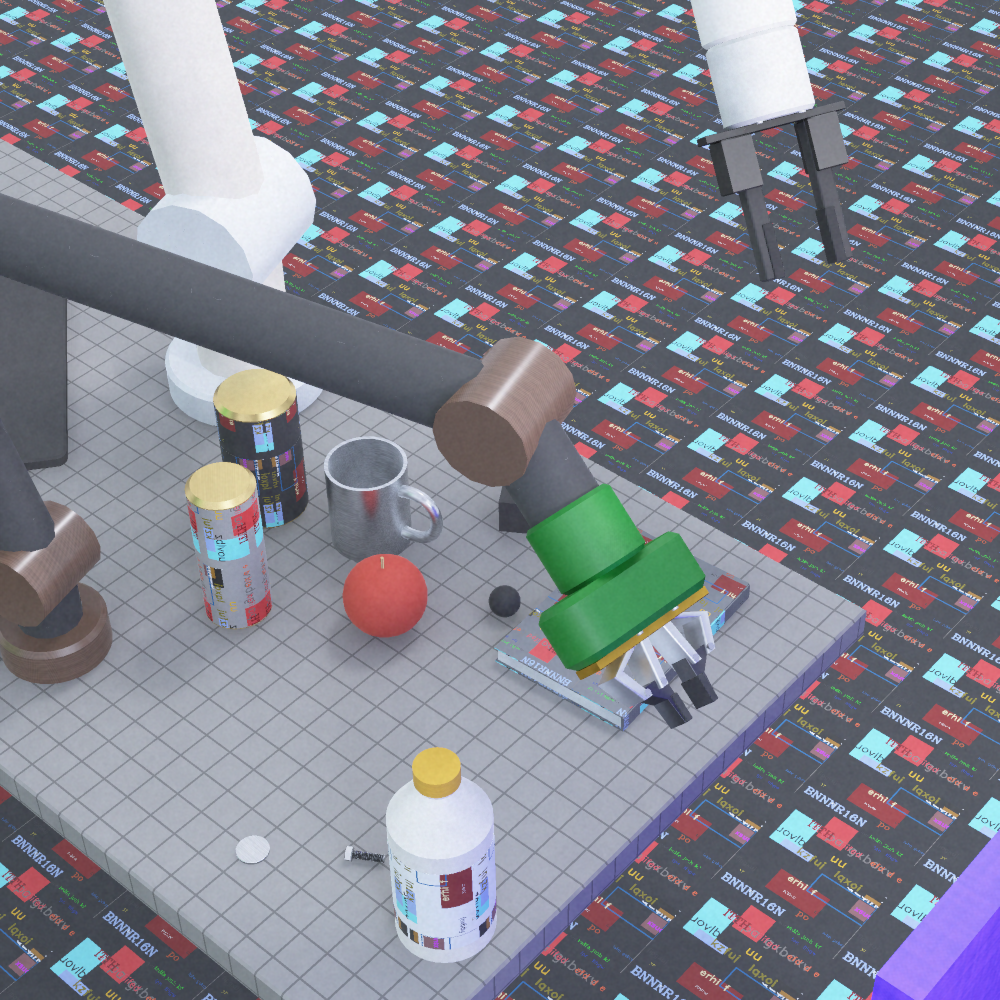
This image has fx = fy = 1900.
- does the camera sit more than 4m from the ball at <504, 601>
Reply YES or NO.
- NO
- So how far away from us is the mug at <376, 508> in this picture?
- 1.50m
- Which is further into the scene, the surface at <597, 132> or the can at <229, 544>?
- The surface at <597, 132>
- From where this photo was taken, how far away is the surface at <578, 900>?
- 1.30m
